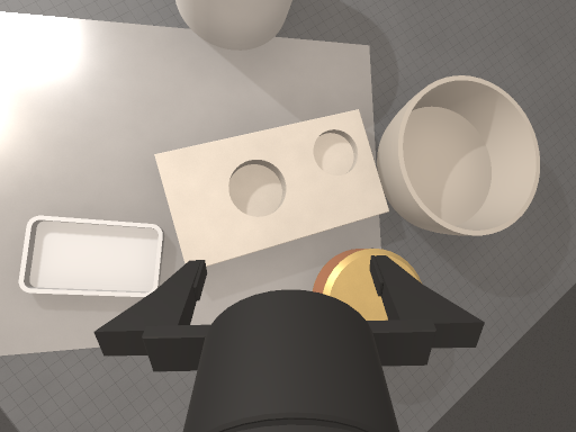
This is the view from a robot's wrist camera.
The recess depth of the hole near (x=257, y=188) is 1.6 cm.
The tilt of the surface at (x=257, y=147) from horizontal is 0 degrees.
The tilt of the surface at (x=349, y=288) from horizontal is 0 degrees.
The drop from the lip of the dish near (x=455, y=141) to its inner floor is 4.3 cm.
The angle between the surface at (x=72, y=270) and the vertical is 90 degrees.
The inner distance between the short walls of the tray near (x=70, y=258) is 8.2 cm.
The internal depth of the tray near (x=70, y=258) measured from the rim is 0.8 cm.
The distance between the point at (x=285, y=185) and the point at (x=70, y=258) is 16.3 cm.
